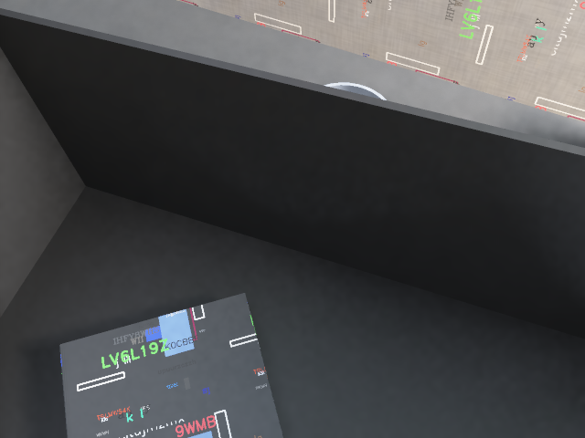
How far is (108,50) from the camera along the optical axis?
1.309 ft

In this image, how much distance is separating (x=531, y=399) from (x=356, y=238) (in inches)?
7.27

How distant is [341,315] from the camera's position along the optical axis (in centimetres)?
51.5

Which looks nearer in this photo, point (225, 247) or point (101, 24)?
point (225, 247)

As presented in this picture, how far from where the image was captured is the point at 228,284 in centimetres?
53.6

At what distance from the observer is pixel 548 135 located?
1.987ft

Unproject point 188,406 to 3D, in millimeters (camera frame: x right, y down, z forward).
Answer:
(-79, 143, 460)

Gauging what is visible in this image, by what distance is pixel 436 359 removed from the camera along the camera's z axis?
491mm

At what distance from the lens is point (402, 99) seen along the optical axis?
0.640 meters

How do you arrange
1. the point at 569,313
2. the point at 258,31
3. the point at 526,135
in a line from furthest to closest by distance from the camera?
the point at 258,31
the point at 569,313
the point at 526,135

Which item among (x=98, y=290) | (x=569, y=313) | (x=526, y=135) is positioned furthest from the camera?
(x=98, y=290)

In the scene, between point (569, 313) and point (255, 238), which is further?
point (255, 238)

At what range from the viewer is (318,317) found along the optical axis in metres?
0.515

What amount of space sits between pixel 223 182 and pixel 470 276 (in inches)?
8.32

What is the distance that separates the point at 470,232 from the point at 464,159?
0.263ft

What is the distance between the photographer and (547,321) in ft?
1.613

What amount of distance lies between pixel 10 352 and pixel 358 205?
12.64 inches

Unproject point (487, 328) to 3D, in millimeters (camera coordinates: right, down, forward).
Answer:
(163, 91, 503)

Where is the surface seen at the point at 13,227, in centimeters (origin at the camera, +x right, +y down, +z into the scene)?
(-23.7, 0.7, 51.3)

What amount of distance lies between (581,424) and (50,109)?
0.487m

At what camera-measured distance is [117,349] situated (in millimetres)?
486

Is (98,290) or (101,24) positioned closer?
(98,290)

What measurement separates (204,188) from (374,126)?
0.195 meters
